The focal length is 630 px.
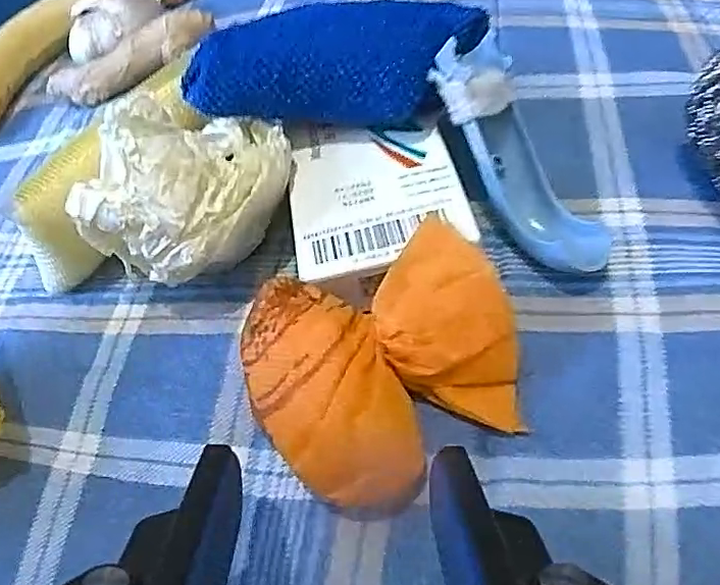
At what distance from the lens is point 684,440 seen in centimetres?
13.4

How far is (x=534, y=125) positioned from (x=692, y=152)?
0.06m

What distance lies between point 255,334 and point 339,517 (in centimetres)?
4.7

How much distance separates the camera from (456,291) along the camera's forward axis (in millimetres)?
148

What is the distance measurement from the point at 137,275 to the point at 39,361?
1.78 inches

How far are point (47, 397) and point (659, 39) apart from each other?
10.77 inches

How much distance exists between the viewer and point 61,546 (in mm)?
147

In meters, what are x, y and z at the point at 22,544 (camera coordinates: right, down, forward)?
(-0.095, 0.071, 0.149)

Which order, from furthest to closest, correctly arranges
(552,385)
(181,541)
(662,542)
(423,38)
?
1. (423,38)
2. (552,385)
3. (662,542)
4. (181,541)

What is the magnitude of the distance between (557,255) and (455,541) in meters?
0.09

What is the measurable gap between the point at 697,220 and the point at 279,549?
15.2 centimetres

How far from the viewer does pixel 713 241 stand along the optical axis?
0.17 metres

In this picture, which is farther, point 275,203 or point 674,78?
point 674,78

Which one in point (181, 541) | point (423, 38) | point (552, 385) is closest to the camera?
point (181, 541)

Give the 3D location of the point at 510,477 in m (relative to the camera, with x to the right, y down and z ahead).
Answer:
(0.035, 0.043, 0.138)

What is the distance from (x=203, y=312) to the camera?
188mm

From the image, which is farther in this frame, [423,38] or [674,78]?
[674,78]

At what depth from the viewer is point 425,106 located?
0.646 feet

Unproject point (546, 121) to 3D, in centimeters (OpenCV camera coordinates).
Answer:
(6.6, -6.1, 21.1)

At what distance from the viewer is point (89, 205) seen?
162 millimetres

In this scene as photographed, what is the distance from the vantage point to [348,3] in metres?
0.19

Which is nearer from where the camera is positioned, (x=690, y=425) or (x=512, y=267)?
(x=690, y=425)

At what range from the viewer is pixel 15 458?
168mm
